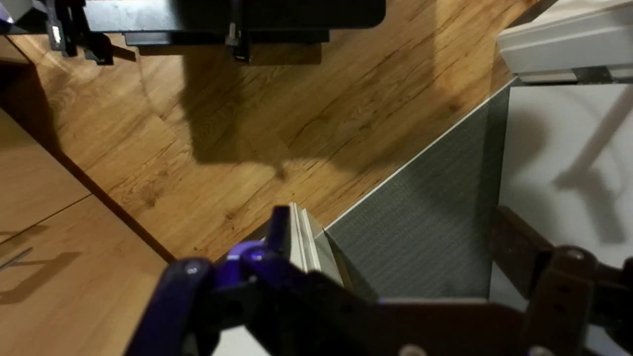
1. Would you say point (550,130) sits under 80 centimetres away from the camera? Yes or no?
No
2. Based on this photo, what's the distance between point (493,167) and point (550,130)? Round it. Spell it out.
Twenty-nine centimetres
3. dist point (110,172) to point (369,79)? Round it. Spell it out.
One hundred centimetres
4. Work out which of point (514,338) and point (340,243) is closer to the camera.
Point (514,338)
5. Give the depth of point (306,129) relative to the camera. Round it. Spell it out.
One hundred thirty-five centimetres
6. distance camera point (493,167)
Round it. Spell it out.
One hundred forty-three centimetres
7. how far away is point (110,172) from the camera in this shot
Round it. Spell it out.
One hundred thirty-one centimetres
